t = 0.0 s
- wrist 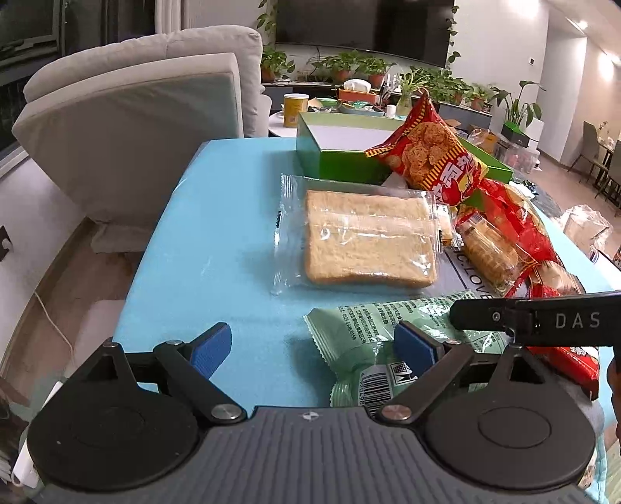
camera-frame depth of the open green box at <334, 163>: 28.9 centimetres.
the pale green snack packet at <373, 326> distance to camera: 15.9 centimetres.
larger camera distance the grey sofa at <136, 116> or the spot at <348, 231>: The grey sofa at <136, 116>.
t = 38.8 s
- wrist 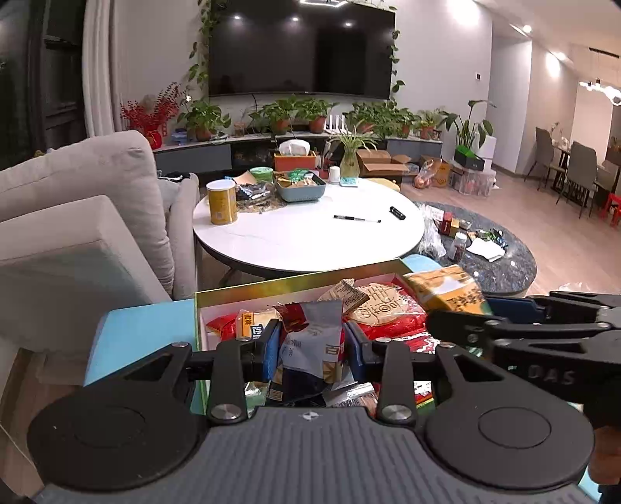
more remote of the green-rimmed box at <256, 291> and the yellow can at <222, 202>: The yellow can.
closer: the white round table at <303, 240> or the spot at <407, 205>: The white round table at <303, 240>.
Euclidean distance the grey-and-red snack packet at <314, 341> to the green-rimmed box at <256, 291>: 22.0 centimetres.
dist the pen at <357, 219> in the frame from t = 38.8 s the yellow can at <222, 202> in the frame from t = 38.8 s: 40.9 centimetres.
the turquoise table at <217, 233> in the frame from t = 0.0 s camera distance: 27.9 centimetres.
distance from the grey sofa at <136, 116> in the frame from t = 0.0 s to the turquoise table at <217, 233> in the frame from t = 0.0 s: 37.5 centimetres.
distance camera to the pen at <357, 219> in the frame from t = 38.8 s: 88.6 centimetres.
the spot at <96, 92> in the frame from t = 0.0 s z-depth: 35.6 centimetres.
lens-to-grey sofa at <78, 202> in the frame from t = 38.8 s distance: 29.2 centimetres.
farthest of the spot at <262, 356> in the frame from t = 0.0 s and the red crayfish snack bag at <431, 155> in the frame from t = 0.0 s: The red crayfish snack bag at <431, 155> in the frame from t = 0.0 s.
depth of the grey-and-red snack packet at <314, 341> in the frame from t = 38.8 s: 13.3 centimetres.
